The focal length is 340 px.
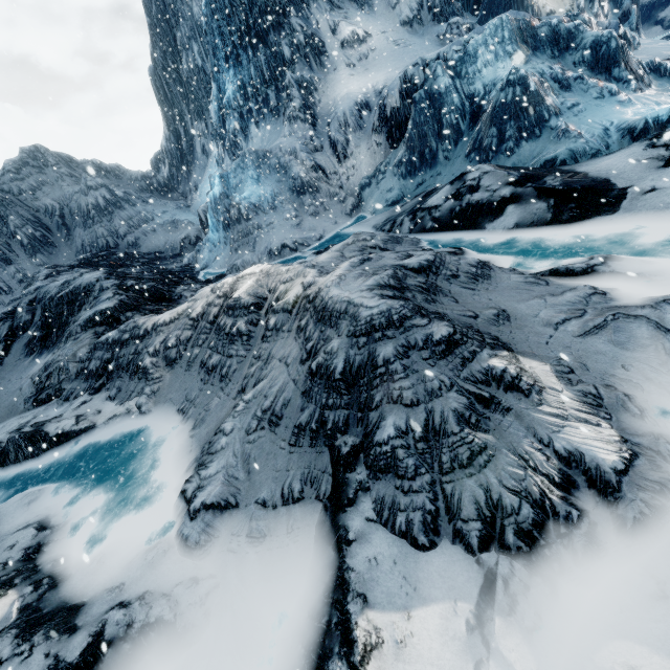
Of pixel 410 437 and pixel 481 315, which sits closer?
pixel 410 437

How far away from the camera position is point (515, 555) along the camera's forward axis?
299 centimetres

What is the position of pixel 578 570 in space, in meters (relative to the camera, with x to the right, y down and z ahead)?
(2.12, 2.05, 2.92)

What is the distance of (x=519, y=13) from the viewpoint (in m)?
14.1

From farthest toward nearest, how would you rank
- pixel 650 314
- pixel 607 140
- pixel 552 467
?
pixel 607 140 > pixel 650 314 > pixel 552 467

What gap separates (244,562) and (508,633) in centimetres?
278

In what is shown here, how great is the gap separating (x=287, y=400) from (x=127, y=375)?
20.4 feet

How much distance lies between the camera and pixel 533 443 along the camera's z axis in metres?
3.54

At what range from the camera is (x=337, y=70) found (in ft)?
75.1

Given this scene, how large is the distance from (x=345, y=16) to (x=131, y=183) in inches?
989

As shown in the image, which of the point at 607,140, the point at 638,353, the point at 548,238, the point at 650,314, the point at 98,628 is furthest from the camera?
the point at 607,140

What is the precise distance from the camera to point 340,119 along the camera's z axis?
1841 cm

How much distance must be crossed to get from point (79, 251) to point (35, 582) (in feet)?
93.0

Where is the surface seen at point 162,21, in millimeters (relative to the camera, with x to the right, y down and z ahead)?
(-16787, -30564, 32656)

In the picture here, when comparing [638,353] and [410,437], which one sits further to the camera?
[638,353]

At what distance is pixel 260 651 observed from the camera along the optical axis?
327 centimetres

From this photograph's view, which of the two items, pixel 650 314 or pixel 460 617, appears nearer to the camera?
pixel 460 617

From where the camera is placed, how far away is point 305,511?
4.12 meters

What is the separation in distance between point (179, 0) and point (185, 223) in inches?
871

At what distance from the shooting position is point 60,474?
7.33 metres

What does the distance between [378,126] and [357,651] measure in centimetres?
1951

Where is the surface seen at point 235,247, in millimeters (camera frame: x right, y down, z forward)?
(-5078, -4440, 17016)

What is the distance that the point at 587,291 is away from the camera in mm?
5414
